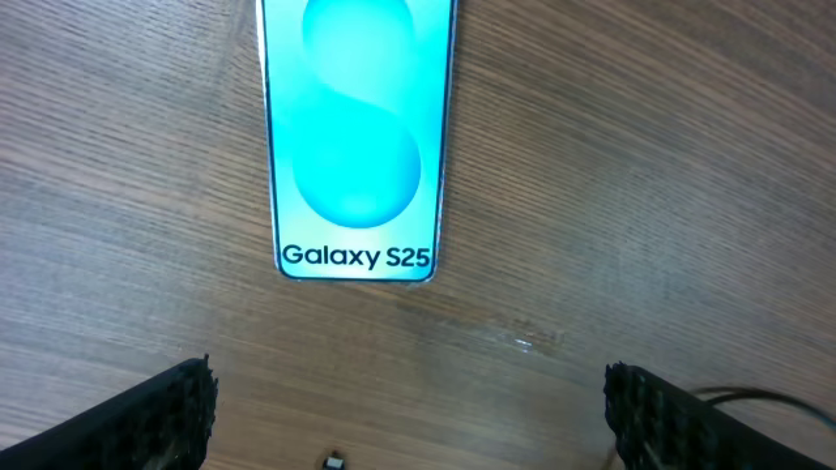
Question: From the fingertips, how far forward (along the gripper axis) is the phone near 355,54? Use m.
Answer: 0.102 m

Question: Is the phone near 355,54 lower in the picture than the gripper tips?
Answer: no

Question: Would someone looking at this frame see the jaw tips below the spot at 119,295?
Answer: yes

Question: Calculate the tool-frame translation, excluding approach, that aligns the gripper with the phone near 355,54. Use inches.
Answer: 0.9 in to the left, then 2.5 in up

